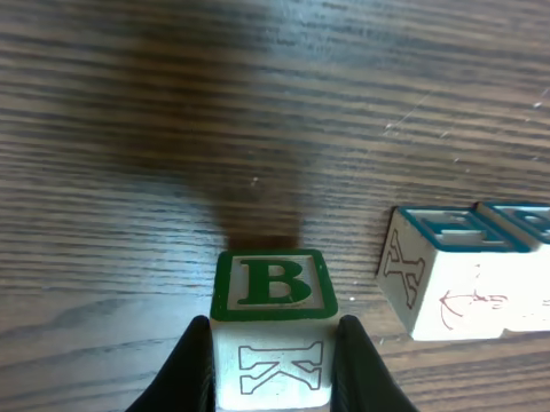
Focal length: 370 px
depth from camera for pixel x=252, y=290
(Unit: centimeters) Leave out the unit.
9.4

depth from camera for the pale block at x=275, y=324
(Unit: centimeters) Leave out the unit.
8.4

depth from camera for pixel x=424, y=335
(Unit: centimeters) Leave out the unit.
11.0

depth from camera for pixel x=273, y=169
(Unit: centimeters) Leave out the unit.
11.3

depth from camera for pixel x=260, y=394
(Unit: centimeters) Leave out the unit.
9.1

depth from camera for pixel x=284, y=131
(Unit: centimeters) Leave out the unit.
10.8

